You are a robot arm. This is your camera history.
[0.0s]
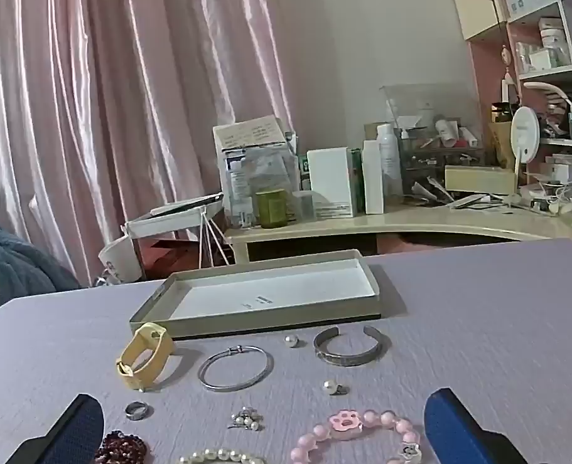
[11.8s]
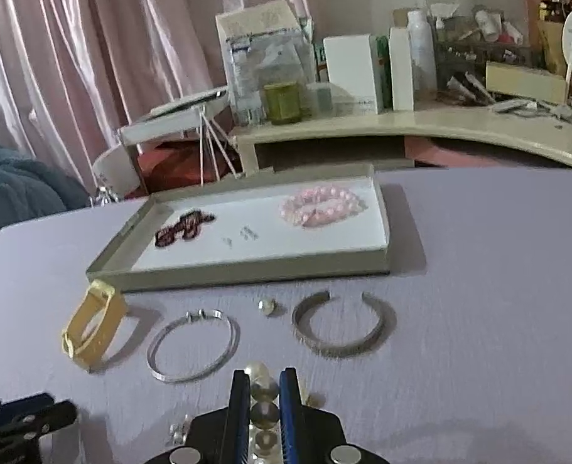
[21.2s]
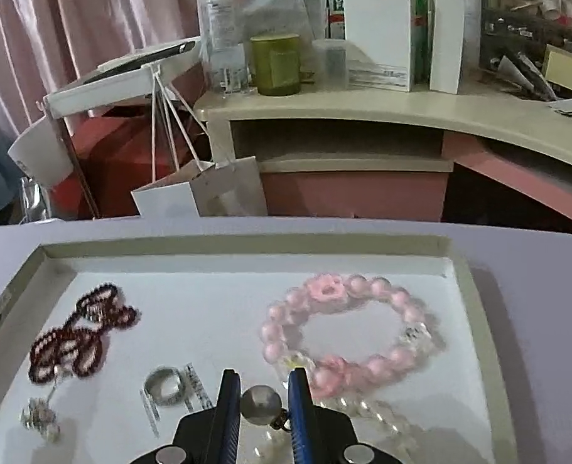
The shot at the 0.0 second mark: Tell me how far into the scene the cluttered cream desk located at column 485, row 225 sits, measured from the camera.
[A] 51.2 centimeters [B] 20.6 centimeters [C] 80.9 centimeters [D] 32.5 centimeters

C

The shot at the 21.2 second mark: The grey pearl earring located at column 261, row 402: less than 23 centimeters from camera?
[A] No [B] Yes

B

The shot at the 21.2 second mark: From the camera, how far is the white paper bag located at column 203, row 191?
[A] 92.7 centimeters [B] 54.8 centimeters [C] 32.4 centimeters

B

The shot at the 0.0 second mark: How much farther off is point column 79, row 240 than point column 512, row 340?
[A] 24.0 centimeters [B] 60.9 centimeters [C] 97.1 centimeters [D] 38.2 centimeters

C

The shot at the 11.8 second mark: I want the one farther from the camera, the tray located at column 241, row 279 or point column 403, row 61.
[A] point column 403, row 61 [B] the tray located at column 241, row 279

A

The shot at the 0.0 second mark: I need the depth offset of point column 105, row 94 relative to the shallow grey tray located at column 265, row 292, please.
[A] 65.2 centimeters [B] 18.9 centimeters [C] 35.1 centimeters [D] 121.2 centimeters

A

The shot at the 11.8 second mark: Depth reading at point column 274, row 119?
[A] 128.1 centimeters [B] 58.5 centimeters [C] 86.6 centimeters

C

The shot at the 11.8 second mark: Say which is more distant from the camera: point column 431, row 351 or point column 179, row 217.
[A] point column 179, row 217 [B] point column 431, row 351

A

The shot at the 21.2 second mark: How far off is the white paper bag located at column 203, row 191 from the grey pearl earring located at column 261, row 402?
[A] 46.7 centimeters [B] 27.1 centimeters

A

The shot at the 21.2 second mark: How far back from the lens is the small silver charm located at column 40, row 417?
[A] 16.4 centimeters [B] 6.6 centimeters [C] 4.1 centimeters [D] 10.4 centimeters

A

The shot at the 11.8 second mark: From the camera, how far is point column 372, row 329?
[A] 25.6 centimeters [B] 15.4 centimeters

A

